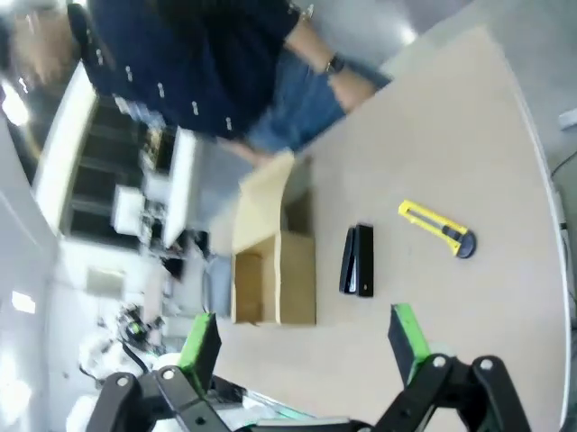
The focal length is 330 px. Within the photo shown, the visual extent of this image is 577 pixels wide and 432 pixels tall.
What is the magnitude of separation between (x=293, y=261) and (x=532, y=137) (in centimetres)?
47.2

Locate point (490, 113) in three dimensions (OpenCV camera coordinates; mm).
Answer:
(278, -150, 369)

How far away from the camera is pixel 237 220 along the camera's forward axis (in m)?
0.857

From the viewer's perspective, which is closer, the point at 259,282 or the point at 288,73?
the point at 288,73

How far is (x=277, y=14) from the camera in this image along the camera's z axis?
0.600 m

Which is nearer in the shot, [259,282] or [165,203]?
[259,282]

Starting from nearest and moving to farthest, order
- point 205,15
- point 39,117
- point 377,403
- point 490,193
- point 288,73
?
point 490,193 → point 377,403 → point 205,15 → point 288,73 → point 39,117

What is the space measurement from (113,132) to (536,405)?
7226 mm

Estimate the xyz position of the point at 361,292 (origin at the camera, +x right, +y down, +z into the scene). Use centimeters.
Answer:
(11.7, 11.2, 50.6)

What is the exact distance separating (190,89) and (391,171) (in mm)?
478

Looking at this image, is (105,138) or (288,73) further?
(105,138)

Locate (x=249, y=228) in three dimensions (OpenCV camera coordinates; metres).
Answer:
(-0.094, 0.012, 0.784)

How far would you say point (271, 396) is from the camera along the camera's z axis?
725mm

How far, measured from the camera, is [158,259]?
206.01 inches

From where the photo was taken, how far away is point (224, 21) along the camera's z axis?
0.592 meters

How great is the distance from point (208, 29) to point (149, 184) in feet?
14.732

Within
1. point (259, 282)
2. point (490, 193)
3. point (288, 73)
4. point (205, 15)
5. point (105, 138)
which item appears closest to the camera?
point (490, 193)

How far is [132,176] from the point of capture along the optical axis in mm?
6031

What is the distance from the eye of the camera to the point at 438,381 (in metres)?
0.086

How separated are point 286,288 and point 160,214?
179.58 inches

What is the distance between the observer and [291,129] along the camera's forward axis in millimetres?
840

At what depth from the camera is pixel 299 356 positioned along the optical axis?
660mm

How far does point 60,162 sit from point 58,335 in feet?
10.638
